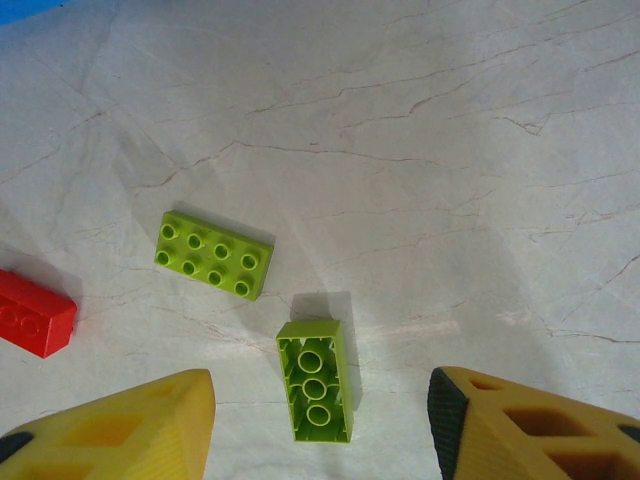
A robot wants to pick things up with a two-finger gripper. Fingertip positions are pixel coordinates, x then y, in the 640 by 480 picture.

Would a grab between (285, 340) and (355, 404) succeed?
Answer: No

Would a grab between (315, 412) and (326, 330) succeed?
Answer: No

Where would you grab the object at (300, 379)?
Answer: [[275, 372], [367, 372]]

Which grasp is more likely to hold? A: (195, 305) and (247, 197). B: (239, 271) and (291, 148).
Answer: A

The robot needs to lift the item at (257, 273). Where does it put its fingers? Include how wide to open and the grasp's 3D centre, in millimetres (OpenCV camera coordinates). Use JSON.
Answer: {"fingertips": [[204, 295], [225, 208]], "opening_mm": 54, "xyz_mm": [-57, 7, 221]}

